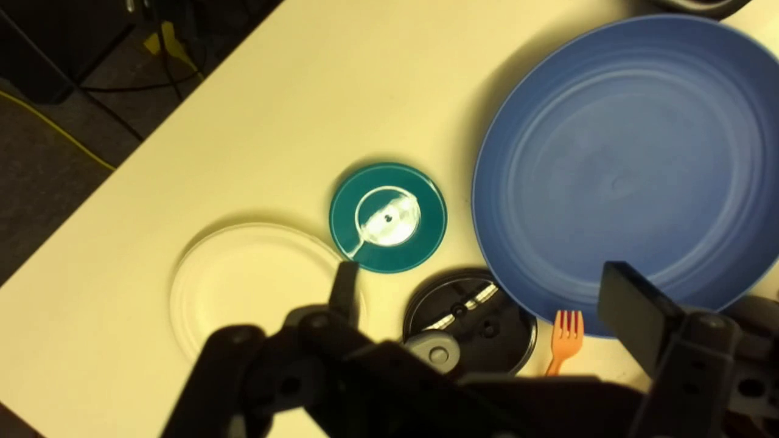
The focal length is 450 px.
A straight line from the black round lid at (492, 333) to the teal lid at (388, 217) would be one hundred forty-four millimetres long.
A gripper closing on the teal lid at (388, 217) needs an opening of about ninety-nine millimetres.
